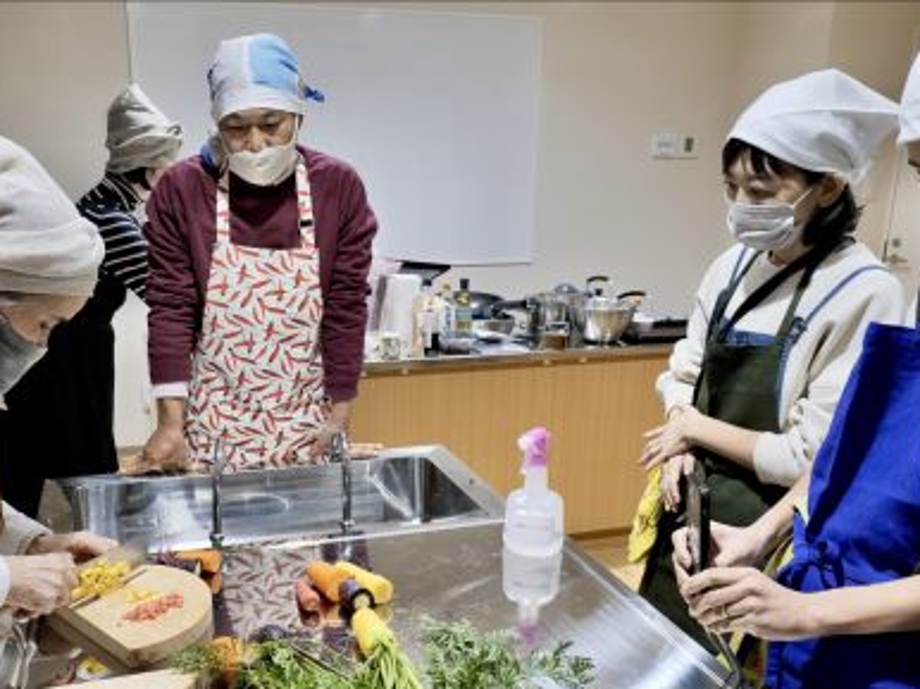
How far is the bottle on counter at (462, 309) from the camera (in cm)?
347.9
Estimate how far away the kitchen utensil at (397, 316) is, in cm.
326.4
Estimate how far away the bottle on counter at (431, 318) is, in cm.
328.5
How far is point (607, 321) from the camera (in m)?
3.332
